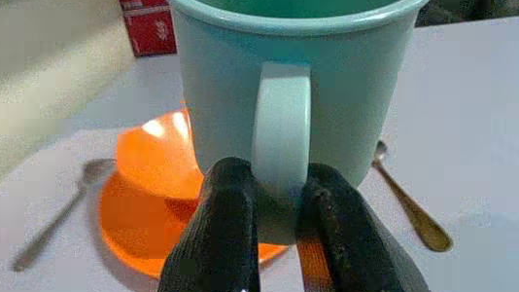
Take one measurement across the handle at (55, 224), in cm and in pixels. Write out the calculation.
True size ≈ 10.4 cm
Edges: (14, 270), (85, 193)
Apparent size = √((85 − 14)² + (270 − 193)²) = 105 px
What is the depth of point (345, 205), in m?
0.07
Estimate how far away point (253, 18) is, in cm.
9.1
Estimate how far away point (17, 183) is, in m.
0.47
